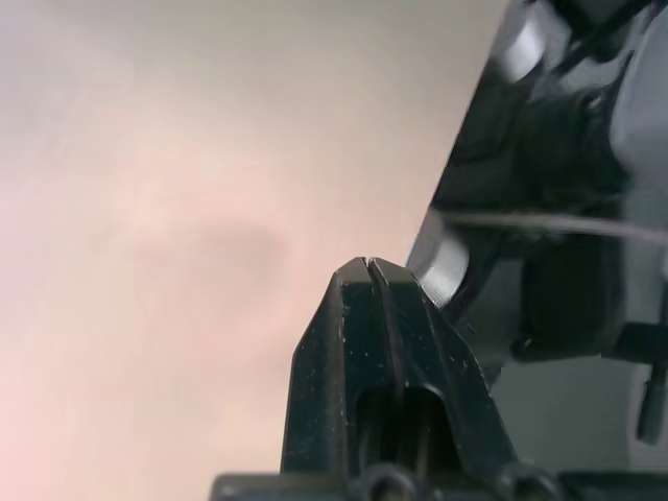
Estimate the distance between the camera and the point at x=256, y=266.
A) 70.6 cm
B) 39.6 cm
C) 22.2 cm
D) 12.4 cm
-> D)
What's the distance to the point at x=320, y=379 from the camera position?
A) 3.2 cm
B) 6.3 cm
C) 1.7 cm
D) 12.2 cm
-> B)
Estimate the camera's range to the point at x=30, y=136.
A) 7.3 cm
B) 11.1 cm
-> B)
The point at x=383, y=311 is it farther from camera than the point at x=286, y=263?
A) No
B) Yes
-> A)
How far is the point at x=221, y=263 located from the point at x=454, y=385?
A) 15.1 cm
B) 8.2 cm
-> B)
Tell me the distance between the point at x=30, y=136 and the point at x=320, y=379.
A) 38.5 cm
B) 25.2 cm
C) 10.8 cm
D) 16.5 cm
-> C)
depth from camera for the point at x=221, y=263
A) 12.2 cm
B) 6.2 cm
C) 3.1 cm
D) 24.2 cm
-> A)
